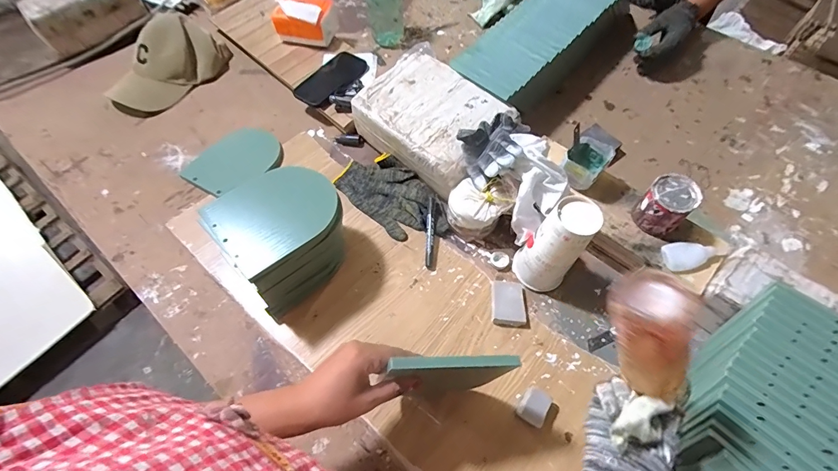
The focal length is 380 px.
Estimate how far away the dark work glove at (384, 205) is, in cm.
70.3
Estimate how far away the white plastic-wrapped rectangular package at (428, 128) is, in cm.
72.5
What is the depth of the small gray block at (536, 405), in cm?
52.6
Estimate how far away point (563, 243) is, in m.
0.537
